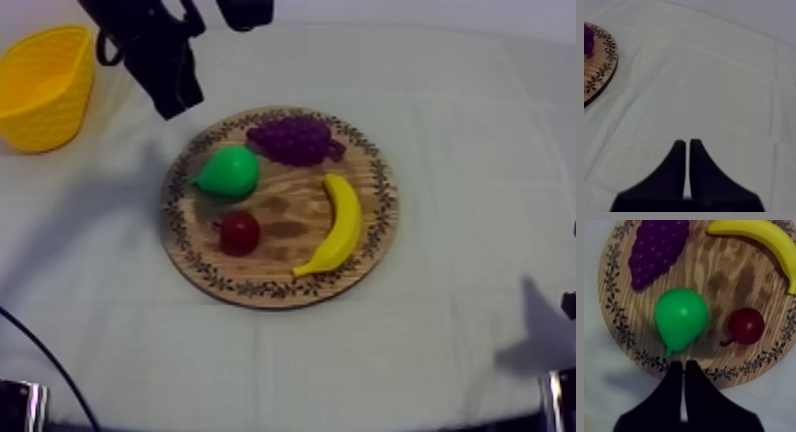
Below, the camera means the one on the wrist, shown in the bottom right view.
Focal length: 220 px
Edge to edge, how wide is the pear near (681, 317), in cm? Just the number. 6.8
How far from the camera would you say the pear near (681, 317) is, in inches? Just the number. 10.4
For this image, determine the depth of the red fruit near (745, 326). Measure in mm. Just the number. 276
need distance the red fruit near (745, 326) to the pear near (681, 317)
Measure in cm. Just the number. 8.6
